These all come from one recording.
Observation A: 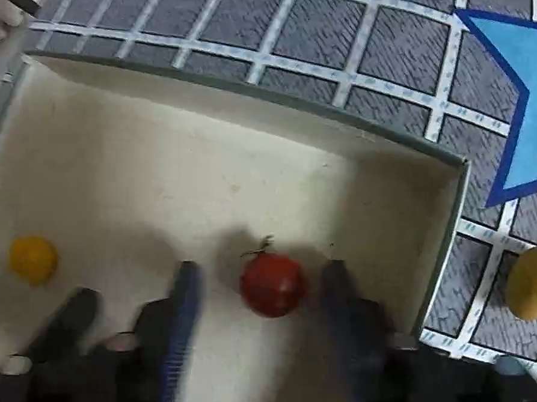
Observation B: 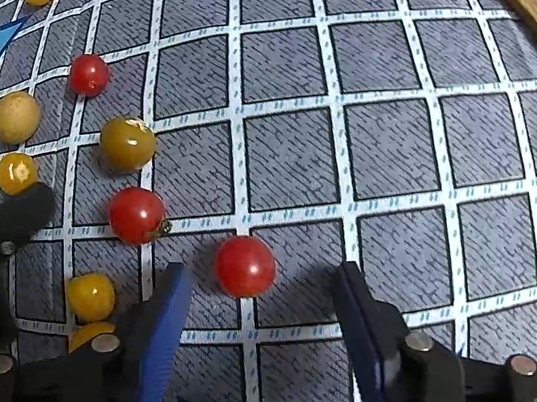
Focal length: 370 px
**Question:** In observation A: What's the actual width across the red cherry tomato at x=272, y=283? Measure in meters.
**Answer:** I'd put it at 0.023 metres.

